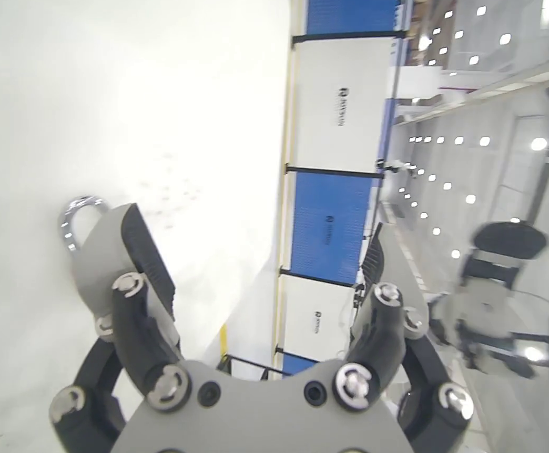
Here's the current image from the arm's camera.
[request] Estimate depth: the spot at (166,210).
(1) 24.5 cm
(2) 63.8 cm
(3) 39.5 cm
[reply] 1
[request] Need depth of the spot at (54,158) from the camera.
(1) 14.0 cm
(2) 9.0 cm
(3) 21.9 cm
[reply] 1
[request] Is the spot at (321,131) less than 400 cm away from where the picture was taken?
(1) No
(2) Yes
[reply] 2
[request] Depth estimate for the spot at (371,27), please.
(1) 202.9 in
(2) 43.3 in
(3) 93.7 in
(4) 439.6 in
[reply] 3
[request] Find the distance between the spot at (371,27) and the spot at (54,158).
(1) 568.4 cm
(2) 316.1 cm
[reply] 2
